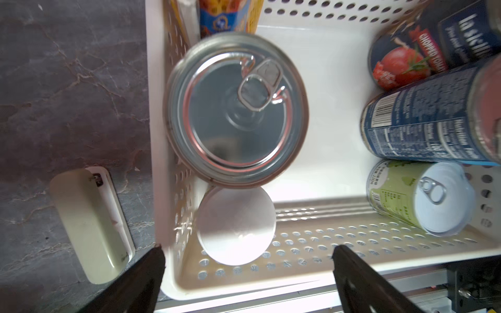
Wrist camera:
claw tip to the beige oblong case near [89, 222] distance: 6.2 in.
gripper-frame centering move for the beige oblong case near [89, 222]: Left by 5.7 in and down by 1.4 in.
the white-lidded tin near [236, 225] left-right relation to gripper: Left.
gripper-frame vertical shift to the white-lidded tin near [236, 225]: Down by 1.0 in.
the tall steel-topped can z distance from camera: 4.3 in.
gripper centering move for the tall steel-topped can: Left by 0.3 in and up by 2.5 in.
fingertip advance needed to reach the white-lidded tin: 1.6 in.
